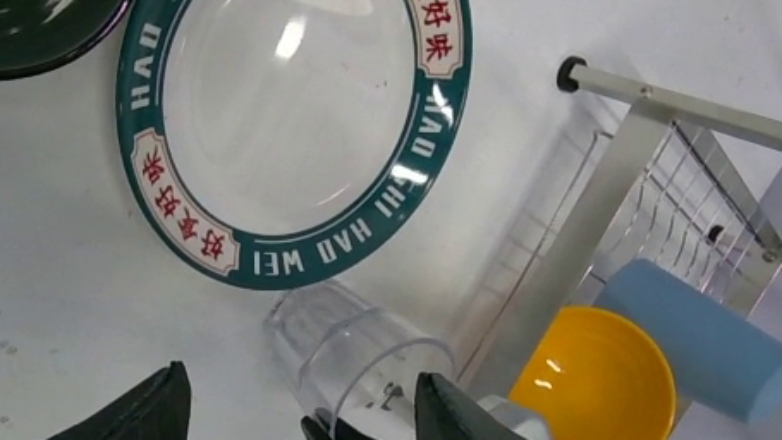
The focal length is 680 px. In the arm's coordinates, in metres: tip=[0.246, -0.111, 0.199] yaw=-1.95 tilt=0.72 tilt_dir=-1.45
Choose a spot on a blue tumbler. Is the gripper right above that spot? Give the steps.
Blue tumbler: pixel (736, 370)
Spot straight below the gripper: (39, 149)
Error right in the image ≈ 0.376 m
Error up in the image ≈ -0.186 m
Image right, in the arm's axes = (cos(yaw), sin(yaw)) = (cos(-1.95), sin(-1.95)) = (-0.370, -0.929)
Image up, in the arm's axes = (-sin(yaw), cos(yaw)) = (0.929, -0.370)
Move = error right × image right + error up × image up = 0.376 × (-0.370, -0.929) + (-0.186) × (0.929, -0.370) = (-0.312, -0.280) m
Goal = tip + move = (0.246, -0.111) + (-0.312, -0.280) = (-0.066, -0.391) m
Length of the move = √((-0.312)² + (-0.280)²) = 0.419 m
Lined up (within 0.02 m)? 0.419 ≥ 0.02, so no
